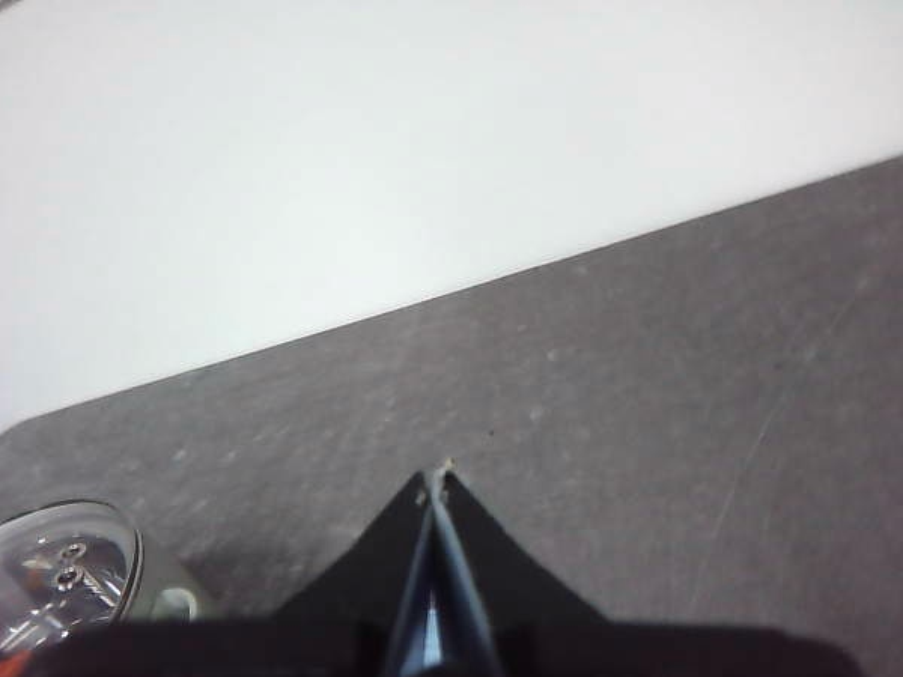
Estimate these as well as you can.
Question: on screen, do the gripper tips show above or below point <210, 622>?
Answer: above

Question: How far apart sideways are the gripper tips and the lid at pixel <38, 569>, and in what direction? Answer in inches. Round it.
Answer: left 10 in

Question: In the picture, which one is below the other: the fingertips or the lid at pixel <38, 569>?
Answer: the lid at pixel <38, 569>

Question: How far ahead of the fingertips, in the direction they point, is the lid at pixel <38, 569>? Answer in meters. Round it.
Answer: approximately 0.26 m

